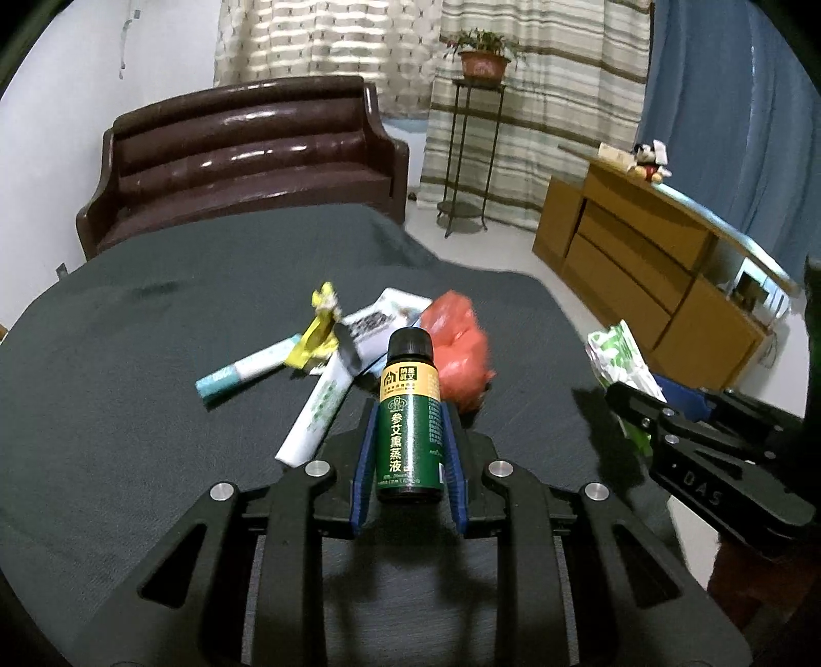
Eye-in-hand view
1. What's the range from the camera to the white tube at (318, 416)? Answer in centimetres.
17.0 centimetres
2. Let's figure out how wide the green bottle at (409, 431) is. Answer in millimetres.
23 millimetres
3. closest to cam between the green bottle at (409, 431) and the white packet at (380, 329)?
The green bottle
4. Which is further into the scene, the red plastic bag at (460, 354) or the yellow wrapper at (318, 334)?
The yellow wrapper
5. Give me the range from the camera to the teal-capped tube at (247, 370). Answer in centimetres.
19.0 centimetres
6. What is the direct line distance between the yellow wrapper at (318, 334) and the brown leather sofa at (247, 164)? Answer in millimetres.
1838 millimetres
